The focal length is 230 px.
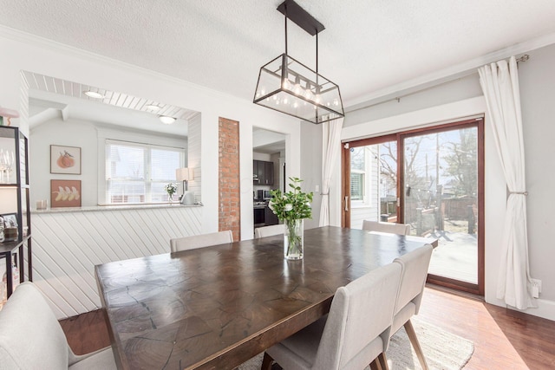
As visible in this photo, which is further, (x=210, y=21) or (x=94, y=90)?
(x=94, y=90)

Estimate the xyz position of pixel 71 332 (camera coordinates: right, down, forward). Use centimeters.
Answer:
(-182, 130, 206)

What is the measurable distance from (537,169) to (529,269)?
1.01 metres

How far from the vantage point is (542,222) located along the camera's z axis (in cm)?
229

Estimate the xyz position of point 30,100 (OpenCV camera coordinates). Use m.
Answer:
(-3.51, -1.21, 3.32)

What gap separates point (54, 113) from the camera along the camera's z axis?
4.29 metres

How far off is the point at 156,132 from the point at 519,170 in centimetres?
637

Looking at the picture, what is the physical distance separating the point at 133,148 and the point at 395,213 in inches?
223

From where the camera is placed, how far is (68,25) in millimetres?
2049

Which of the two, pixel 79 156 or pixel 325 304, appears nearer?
pixel 325 304

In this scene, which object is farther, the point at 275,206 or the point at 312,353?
the point at 275,206

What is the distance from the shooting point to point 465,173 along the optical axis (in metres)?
2.92

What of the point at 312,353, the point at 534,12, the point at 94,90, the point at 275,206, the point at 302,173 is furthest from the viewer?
the point at 302,173

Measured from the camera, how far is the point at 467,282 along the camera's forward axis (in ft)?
9.29

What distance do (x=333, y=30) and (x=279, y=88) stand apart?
91 centimetres

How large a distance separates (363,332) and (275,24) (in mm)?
2342

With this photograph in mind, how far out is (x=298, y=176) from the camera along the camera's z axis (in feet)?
15.6

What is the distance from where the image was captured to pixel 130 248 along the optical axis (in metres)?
2.64

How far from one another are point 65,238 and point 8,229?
59 cm

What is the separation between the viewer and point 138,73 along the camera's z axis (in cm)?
276

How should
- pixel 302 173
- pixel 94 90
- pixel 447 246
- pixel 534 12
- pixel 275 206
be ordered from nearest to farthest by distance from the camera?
pixel 275 206 → pixel 534 12 → pixel 94 90 → pixel 447 246 → pixel 302 173

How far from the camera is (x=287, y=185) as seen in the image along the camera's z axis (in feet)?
15.7

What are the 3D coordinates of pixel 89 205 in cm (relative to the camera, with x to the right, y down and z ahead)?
(-394, 44, 489)
